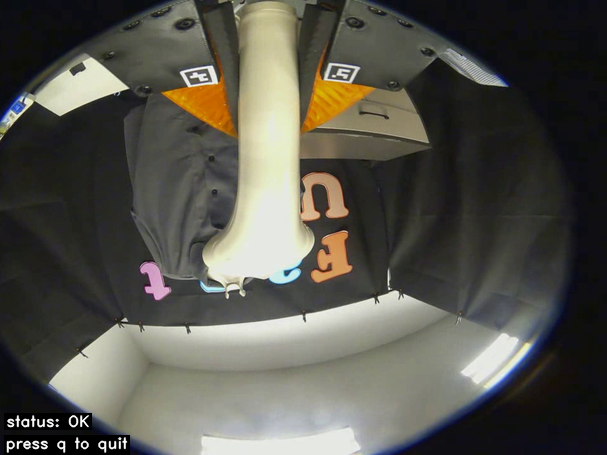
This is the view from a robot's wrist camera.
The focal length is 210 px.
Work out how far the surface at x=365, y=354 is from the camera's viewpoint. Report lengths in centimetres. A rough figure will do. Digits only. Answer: 196
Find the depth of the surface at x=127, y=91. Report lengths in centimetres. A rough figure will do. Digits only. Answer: 68
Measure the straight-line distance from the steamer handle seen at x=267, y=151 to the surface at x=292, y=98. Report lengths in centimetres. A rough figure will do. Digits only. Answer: 4
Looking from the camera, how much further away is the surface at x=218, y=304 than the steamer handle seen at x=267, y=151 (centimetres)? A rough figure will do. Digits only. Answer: 106
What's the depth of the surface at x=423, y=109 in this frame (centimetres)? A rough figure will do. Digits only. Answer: 77
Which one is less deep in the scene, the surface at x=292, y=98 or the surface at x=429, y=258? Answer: surface at x=292, y=98
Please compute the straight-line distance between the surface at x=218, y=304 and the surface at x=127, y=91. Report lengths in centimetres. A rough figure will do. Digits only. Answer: 183
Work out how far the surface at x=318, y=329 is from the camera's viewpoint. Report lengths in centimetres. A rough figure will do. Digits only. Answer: 177
